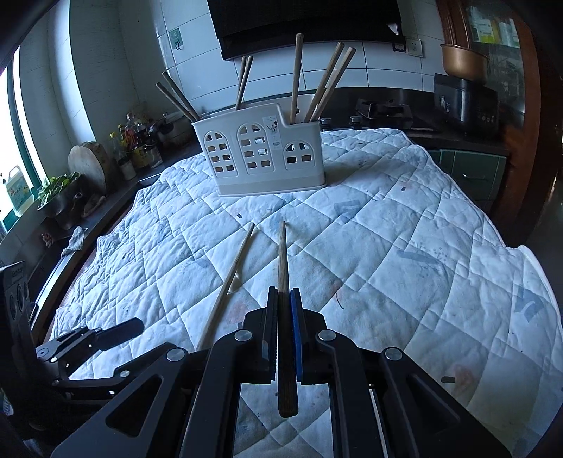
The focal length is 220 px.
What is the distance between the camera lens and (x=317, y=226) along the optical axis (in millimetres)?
266

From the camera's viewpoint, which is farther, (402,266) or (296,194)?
(296,194)

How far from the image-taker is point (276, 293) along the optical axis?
0.118 metres

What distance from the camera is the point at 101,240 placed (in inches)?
13.74

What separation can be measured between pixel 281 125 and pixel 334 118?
63.4cm

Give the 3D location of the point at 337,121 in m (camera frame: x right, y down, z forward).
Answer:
(0.222, -0.459, 0.731)

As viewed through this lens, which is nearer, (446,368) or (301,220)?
(446,368)

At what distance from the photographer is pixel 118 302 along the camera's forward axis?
0.231 m

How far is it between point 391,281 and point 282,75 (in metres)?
1.100

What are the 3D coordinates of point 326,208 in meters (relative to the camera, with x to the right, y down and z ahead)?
(0.062, -0.044, 0.291)

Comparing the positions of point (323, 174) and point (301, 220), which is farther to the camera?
point (323, 174)

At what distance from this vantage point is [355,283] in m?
0.194

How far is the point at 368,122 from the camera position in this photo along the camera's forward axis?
0.676m

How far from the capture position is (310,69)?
821 mm

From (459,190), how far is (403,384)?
0.365m

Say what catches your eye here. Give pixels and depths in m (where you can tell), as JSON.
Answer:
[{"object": "gas stove", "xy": [383, 105], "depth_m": 0.697}, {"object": "white utensil holder", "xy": [260, 165], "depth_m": 0.318}, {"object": "round wooden board", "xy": [88, 162]}]

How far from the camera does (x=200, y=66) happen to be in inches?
32.28

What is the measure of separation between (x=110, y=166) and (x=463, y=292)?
1.112m
